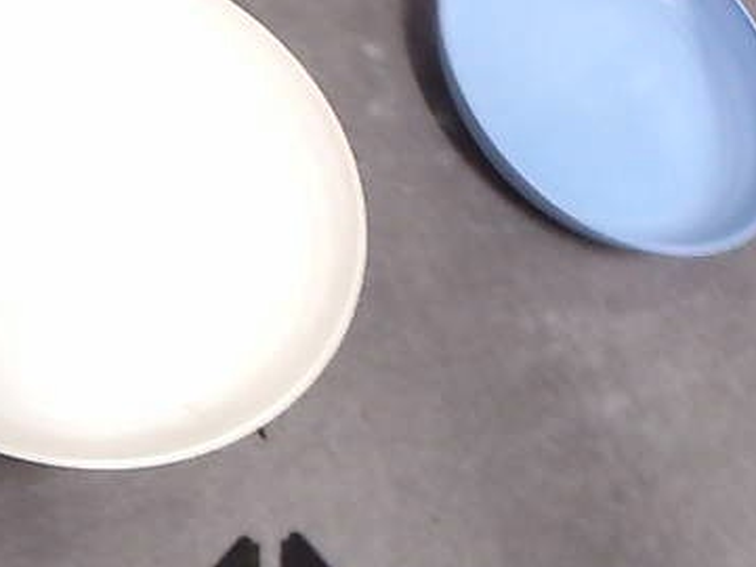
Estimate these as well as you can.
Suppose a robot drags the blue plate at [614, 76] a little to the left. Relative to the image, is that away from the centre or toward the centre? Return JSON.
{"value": "toward the centre"}
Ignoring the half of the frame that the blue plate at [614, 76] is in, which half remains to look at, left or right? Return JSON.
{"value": "left"}
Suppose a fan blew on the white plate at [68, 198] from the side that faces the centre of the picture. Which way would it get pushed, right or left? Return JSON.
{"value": "left"}
